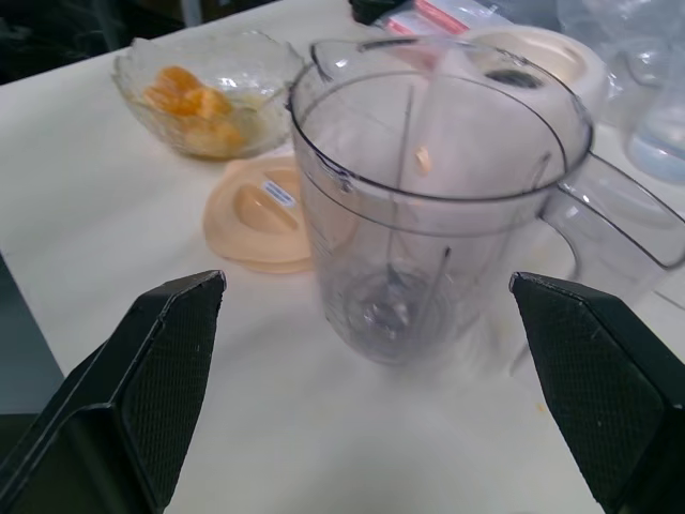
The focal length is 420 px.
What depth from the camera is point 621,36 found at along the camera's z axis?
49.3cm

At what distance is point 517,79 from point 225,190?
0.255 meters

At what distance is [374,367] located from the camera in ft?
0.932

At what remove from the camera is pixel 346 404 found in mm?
268

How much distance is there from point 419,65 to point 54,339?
0.307 m

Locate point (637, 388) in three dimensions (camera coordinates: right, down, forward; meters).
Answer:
(0.044, 0.019, 0.061)

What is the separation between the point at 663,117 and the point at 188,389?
54.6cm

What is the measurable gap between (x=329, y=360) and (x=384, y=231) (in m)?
0.144

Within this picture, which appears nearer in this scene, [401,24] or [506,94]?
[506,94]

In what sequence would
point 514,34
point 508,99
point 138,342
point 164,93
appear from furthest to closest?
1. point 164,93
2. point 514,34
3. point 508,99
4. point 138,342

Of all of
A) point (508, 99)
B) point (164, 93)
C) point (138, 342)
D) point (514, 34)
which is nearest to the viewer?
point (138, 342)

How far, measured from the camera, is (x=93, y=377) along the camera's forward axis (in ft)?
0.193

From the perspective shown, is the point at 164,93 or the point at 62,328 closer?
the point at 62,328

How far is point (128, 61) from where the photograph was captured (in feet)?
1.389

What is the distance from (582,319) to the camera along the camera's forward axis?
7.4cm

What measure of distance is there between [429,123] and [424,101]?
1.5cm

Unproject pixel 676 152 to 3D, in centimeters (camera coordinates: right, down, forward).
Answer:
(35.0, -10.8, 42.8)

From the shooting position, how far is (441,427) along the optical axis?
25.8 centimetres

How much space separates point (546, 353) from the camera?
0.086 metres

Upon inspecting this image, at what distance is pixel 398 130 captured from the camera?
0.881 feet

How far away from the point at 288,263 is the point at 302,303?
1.54 inches

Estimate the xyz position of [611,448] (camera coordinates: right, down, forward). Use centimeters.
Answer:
(4.4, 3.0, 6.6)
